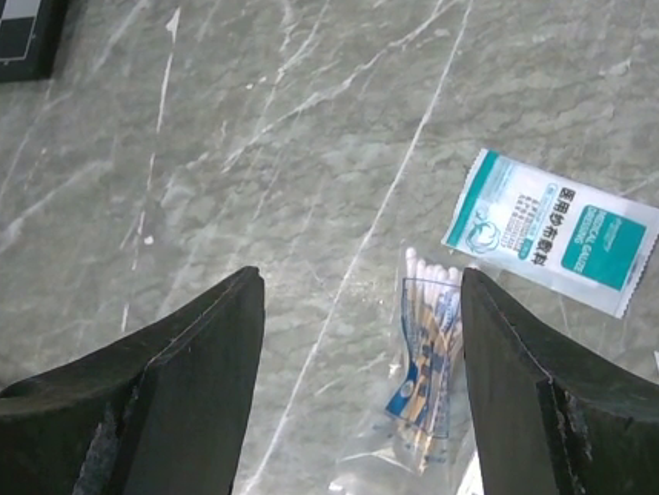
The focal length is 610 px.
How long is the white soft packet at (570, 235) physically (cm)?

around 10.0 cm

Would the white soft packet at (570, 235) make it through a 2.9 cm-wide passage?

nope

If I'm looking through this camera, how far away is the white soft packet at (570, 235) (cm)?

around 31.2 cm

